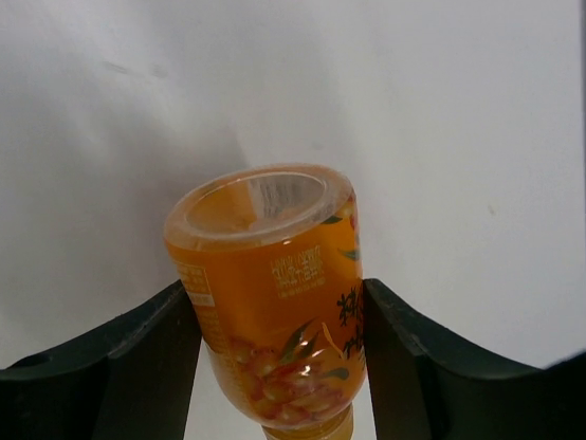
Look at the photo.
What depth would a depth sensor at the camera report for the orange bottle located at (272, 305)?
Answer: 112 millimeters
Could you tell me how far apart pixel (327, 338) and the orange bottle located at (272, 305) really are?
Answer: 22 millimeters
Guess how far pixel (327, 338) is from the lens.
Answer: 121 millimeters
